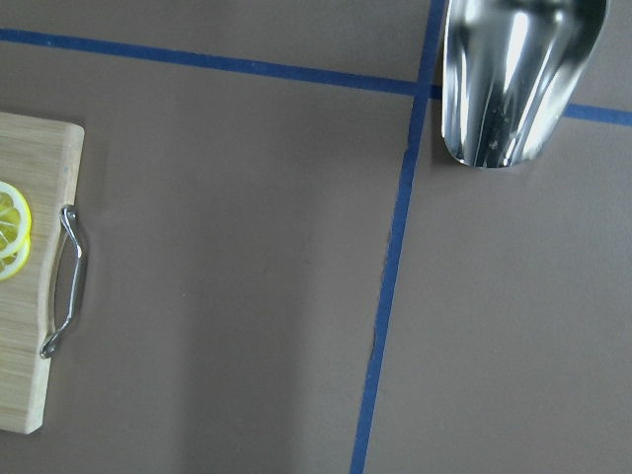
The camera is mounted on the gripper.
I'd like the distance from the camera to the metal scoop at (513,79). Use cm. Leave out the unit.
31.3
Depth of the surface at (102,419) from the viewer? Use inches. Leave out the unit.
14.2
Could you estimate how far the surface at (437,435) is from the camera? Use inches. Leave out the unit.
13.5
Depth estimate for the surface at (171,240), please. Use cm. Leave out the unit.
35.2
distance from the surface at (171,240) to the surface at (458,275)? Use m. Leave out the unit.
0.219
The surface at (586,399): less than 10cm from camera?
No.
